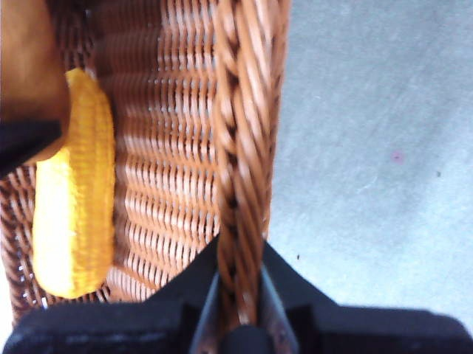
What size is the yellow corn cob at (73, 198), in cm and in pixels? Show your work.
Real span: about 13.4 cm
Opposite edges: (71, 298), (76, 69)
Span in the image = sqrt((76 - 71)^2 + (298 - 69)^2) = 229 px
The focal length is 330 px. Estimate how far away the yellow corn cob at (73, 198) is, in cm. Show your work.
Depth = focal length * real span / span in the image = 330 * 13.4 / 229 = 19.3 cm
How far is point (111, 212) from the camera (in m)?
0.208
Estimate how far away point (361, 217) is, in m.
0.319
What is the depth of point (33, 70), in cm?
16.2
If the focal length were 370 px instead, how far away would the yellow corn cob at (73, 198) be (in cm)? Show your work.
Depth = focal length * real span / span in the image = 370 * 13.4 / 229 = 21.7 cm
